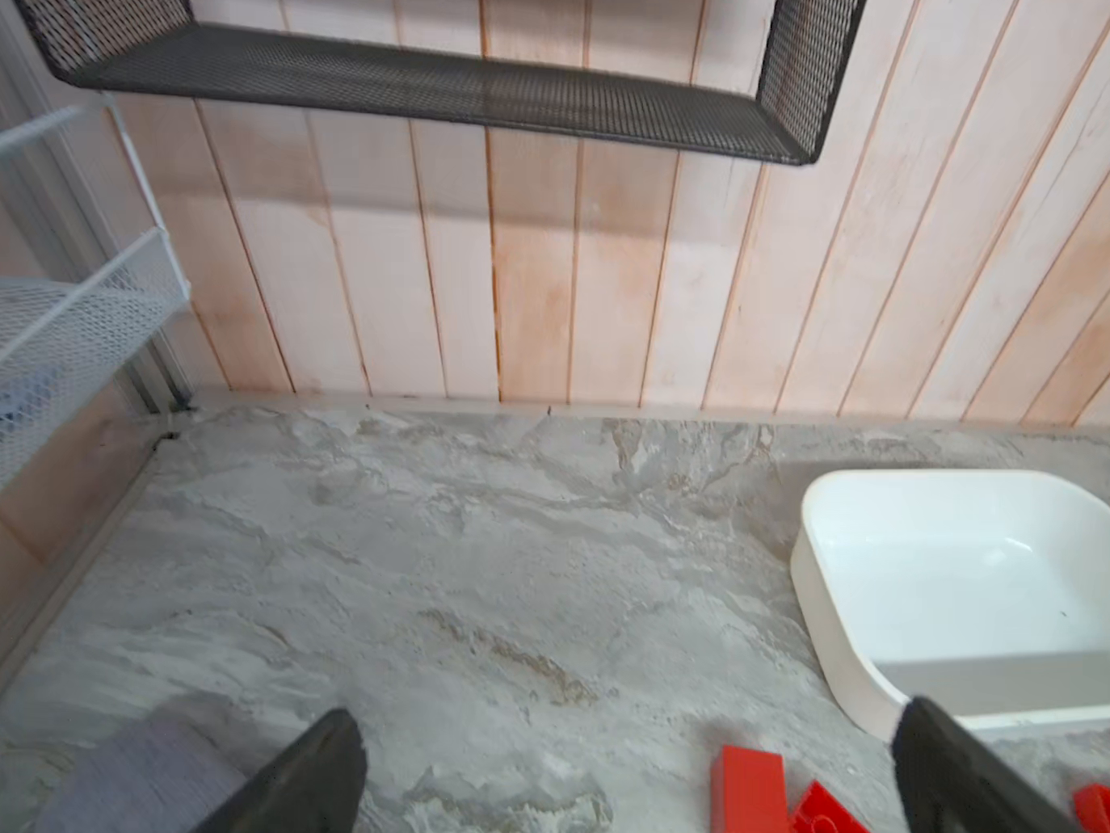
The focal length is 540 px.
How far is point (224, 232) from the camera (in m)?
0.413
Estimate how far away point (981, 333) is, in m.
0.526
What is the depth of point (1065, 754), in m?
0.334
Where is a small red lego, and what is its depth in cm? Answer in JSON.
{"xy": [748, 771], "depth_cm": 28.2}
